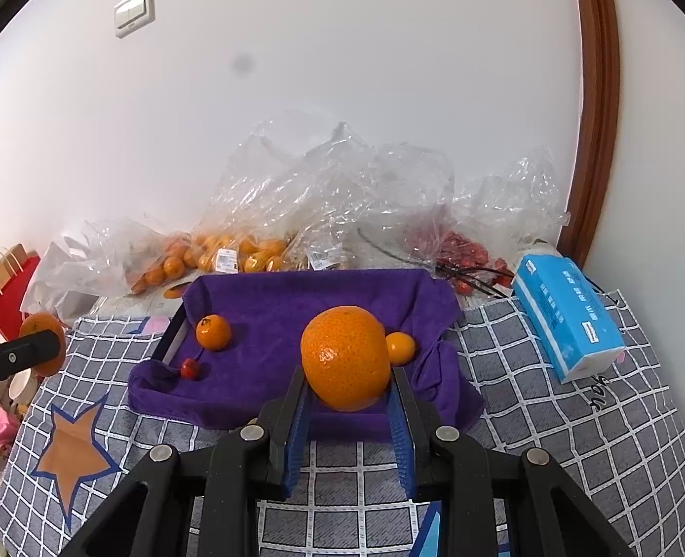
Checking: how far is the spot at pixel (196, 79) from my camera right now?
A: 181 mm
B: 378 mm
B: 378 mm
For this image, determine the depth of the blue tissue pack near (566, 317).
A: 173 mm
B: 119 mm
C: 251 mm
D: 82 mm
C: 251 mm
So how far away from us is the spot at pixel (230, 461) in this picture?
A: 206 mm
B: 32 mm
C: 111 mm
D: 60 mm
D: 60 mm
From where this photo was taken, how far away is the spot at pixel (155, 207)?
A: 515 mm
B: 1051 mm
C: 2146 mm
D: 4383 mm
A: 515 mm
